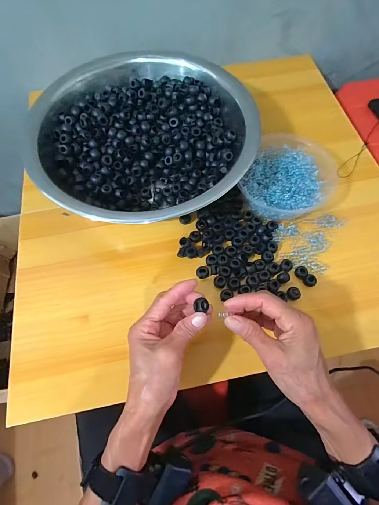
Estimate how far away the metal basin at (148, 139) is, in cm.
43.3
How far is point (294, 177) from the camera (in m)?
0.409
